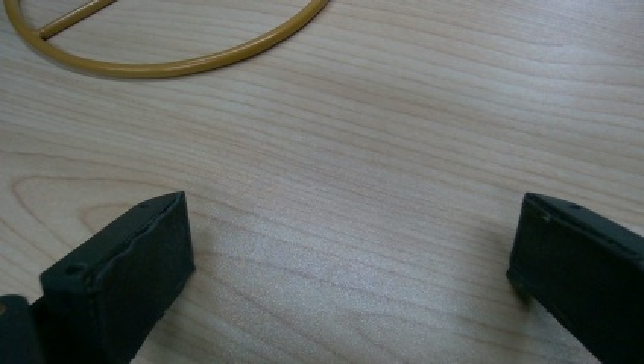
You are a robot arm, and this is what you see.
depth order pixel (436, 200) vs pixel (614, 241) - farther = pixel (436, 200)
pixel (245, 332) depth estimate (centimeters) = 10
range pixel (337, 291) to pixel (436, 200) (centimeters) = 4
